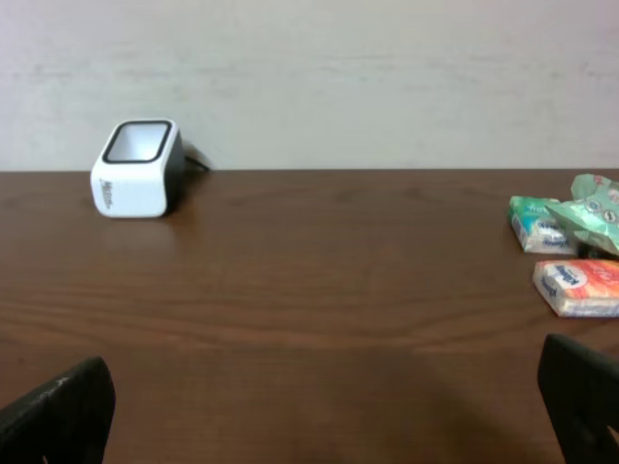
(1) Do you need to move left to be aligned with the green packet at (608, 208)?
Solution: no
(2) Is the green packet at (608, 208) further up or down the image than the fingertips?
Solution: up
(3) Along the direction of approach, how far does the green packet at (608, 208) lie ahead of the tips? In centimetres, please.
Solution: 27.5cm
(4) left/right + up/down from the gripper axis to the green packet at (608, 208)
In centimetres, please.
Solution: right: 26.1cm, then down: 6.5cm
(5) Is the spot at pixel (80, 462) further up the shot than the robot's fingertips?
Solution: no
